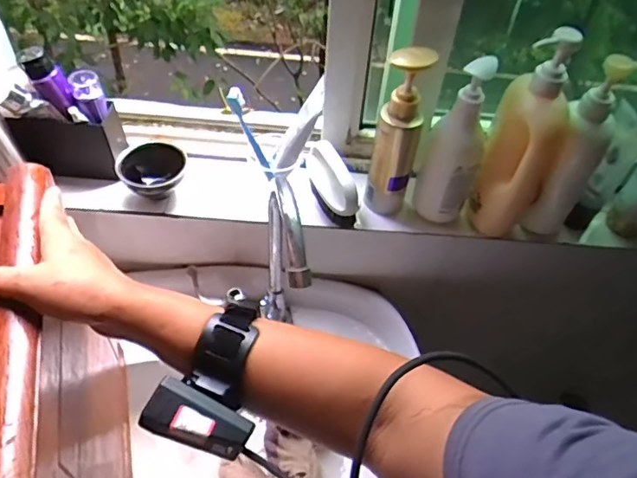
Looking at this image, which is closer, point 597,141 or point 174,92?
point 597,141

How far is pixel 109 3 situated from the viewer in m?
2.42

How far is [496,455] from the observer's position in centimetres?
25.9

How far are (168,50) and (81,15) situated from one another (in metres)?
0.39

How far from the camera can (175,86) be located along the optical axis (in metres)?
2.37

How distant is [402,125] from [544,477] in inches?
17.52

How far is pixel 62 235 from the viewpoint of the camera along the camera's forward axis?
40.3 cm

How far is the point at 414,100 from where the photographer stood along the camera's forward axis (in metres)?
0.59

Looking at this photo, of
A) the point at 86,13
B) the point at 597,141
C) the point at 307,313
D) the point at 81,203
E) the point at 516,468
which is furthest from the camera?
the point at 86,13

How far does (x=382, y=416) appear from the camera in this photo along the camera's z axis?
33.5cm

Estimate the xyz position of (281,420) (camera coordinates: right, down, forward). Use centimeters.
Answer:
(-2.5, 12.7, 36.4)

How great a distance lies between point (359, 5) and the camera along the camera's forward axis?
23.55 inches

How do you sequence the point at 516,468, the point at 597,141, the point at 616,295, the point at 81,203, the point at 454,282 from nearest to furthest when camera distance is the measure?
the point at 516,468 < the point at 597,141 < the point at 81,203 < the point at 616,295 < the point at 454,282

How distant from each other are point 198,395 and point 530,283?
0.95 m

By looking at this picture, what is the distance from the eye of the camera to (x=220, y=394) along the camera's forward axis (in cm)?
35.2

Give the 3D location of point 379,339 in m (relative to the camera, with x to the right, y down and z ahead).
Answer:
(0.090, 0.146, 0.754)

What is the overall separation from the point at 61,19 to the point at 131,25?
30.2 cm

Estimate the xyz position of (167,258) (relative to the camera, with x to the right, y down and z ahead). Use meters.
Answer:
(-0.221, 0.029, 0.773)

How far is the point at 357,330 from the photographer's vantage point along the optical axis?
769mm

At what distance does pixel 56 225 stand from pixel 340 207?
0.34m

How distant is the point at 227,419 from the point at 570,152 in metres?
0.50

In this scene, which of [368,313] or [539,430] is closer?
[539,430]
